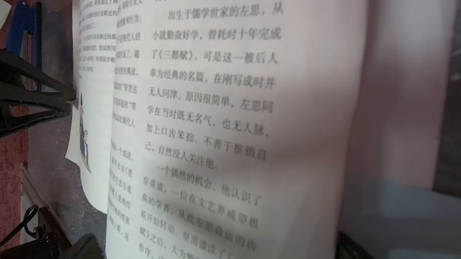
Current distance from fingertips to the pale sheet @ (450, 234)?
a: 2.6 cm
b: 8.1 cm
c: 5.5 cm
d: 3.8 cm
b
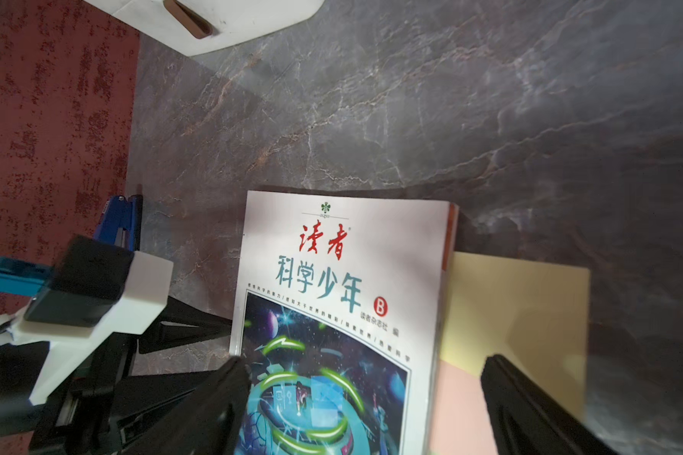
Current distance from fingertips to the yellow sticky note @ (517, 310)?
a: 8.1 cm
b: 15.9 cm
a
